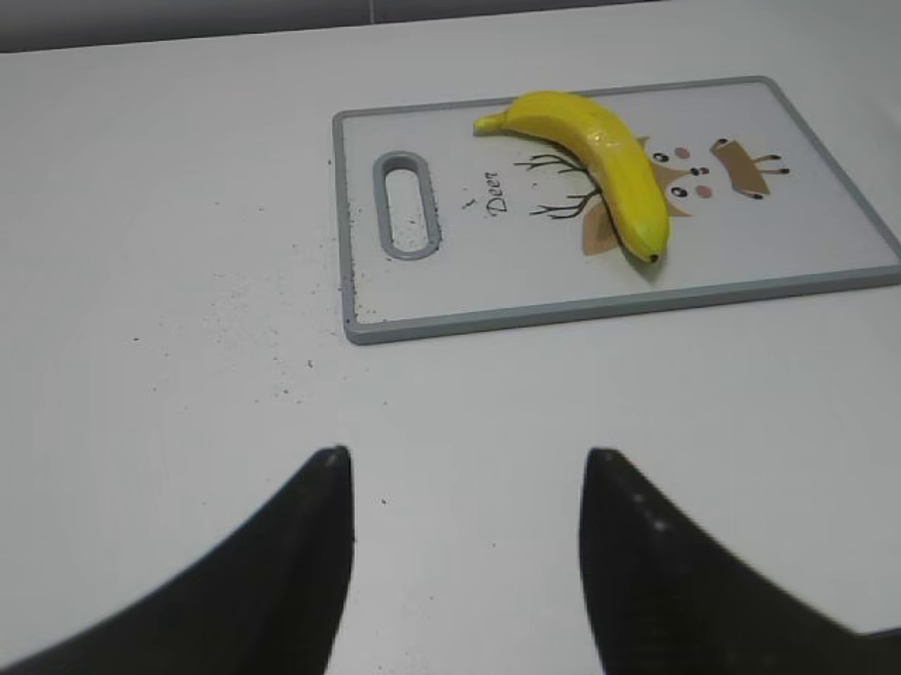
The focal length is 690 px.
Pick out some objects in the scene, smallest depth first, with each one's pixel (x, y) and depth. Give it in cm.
- yellow banana: [613, 158]; 45.7 cm
- white cutting board: [765, 210]; 46.5 cm

